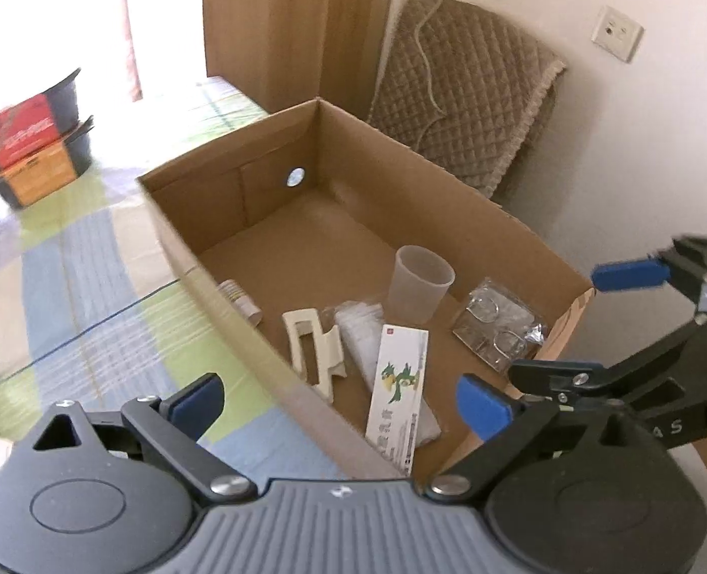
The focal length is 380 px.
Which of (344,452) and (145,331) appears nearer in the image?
(344,452)

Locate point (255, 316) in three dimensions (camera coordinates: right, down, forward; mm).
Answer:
(-89, 27, 334)

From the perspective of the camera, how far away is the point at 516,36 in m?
0.555

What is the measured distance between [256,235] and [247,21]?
0.526m

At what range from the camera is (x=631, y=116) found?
50.4 centimetres

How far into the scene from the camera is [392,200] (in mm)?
383

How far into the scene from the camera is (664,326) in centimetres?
62.4

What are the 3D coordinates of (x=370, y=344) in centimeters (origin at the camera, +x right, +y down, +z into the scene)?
(1.5, 5.1, 33.2)

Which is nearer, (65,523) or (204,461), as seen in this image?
(65,523)

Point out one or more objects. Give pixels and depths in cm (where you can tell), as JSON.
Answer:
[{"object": "green bird", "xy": [397, 393], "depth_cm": 28.3}, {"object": "white hair clip", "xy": [311, 353], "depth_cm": 32.4}, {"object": "clear cup", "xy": [420, 282]}, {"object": "quilted chair", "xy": [465, 101], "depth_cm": 71.0}, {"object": "small pill bottle", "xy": [241, 300]}, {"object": "red box", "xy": [32, 141]}]

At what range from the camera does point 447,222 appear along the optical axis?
0.342m

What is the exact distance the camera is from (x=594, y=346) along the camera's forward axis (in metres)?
0.814

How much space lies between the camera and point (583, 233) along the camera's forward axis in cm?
71.9

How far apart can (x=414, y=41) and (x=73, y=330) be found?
857 millimetres

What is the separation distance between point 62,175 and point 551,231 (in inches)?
37.94

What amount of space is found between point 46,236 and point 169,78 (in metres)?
0.927

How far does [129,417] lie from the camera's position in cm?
7.8

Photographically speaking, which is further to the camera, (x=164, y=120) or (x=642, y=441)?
(x=164, y=120)
